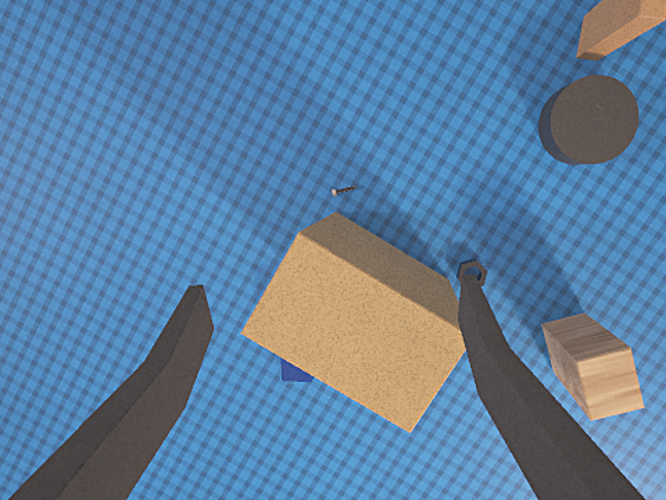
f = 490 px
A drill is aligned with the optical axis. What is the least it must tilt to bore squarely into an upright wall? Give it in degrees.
roughly 78°
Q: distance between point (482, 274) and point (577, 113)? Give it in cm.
roughly 12 cm
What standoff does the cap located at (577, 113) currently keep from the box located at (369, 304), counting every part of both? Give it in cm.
roughly 11 cm
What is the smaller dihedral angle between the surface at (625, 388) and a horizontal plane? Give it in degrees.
roughly 0°
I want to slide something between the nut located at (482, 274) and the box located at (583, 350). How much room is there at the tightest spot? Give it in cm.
roughly 5 cm
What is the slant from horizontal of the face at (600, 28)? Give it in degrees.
roughly 90°
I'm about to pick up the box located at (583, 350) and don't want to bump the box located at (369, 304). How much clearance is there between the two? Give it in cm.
roughly 8 cm
